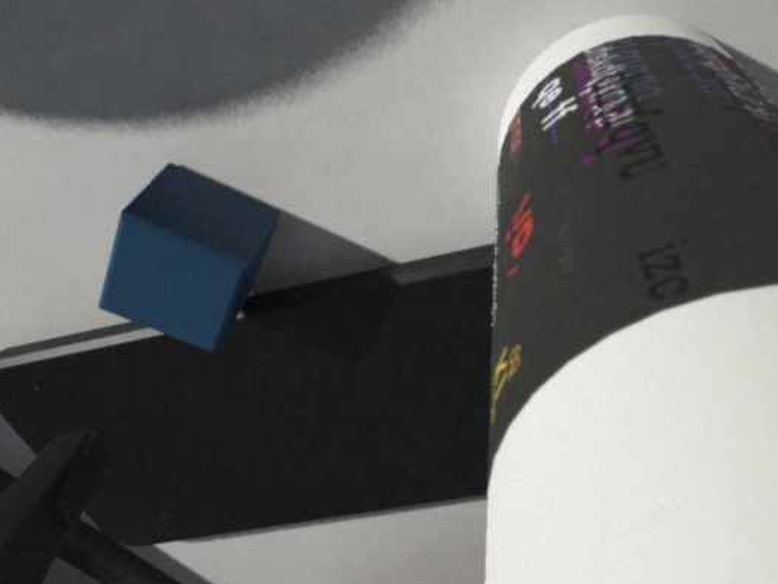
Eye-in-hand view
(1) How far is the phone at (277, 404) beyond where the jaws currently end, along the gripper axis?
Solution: Approx. 4 cm
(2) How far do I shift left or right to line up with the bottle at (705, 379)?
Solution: Right 3 cm
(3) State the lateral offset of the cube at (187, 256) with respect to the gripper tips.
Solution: Left 4 cm
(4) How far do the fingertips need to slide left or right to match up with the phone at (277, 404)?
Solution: Left 4 cm
